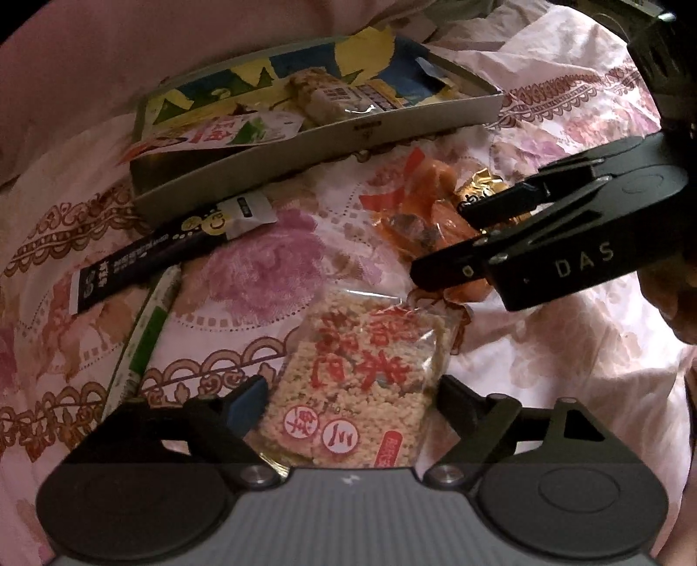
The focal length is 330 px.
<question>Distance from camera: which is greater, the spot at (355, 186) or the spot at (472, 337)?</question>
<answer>the spot at (355, 186)</answer>
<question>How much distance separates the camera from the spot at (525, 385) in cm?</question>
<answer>~15.9 cm</answer>
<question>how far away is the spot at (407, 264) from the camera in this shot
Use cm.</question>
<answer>~20.3 cm</answer>
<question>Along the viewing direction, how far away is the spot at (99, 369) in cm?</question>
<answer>~15.7 cm</answer>
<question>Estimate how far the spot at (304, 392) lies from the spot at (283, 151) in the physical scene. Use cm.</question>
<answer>~16.9 cm</answer>
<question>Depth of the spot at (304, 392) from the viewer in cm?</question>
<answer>~14.2 cm</answer>
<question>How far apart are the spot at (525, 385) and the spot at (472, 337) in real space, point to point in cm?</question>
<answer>~4.2 cm</answer>
